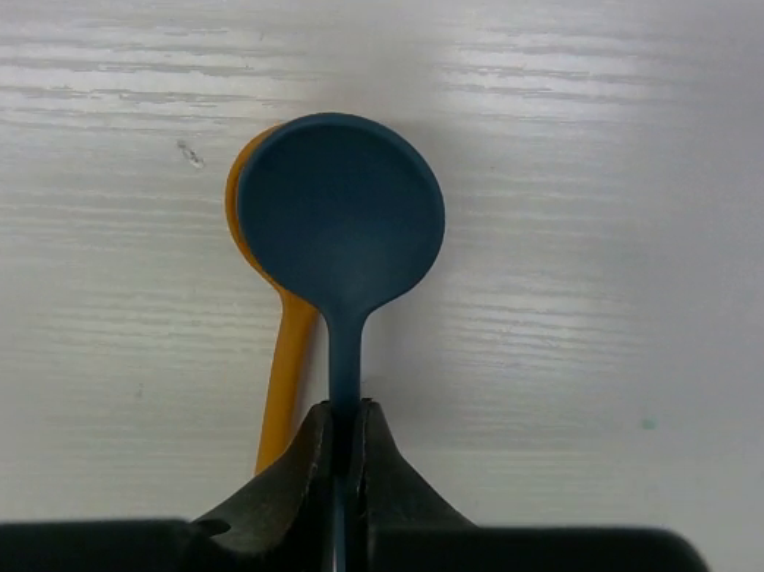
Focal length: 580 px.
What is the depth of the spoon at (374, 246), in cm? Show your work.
True span: about 3.7 cm
Edges: (288, 290), (444, 212)
Apparent span = sqrt((444 - 288)^2 + (290 - 212)^2) = 174 px
Distance = focal length * true span / apparent span = 580 * 3.7 / 174 = 12.3 cm
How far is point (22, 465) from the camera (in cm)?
17.5
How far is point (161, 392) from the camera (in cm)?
16.5
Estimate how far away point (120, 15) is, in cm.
12.9
